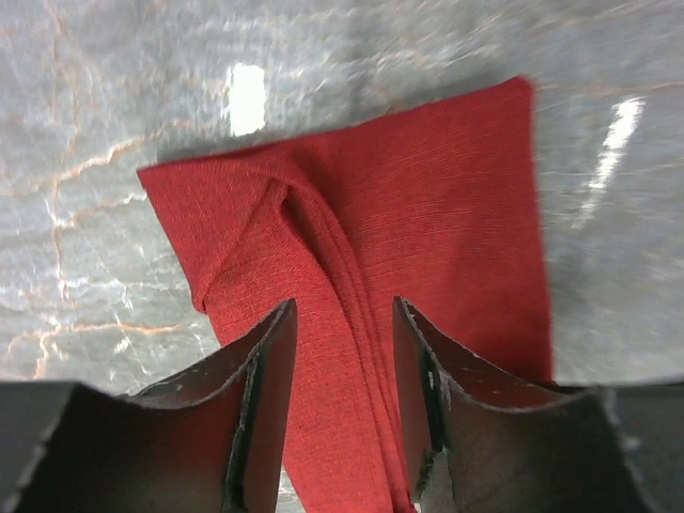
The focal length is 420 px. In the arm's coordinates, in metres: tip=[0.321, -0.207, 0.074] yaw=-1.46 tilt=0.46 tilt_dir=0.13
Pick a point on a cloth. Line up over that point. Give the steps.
Cloth: at (412, 203)
Spot straight below the gripper: (345, 252)
Offset right in the image ≈ 0.030 m
Offset up in the image ≈ 0.024 m
Image right, in the arm's axes = (cos(yaw), sin(yaw)) = (cos(-1.46), sin(-1.46)) = (0.111, -0.994)
Image up, in the arm's axes = (-sin(yaw), cos(yaw)) = (0.994, 0.111)
Move = offset right × image right + offset up × image up = 0.030 × (0.111, -0.994) + 0.024 × (0.994, 0.111) = (0.027, -0.027) m
Target = tip + move = (0.321, -0.207) + (0.027, -0.027) = (0.348, -0.234) m
Distance to move = √(0.027² + (-0.027)²) = 0.038 m
Lined up already (within 0.02 m)? 0.038 ≥ 0.02, so no
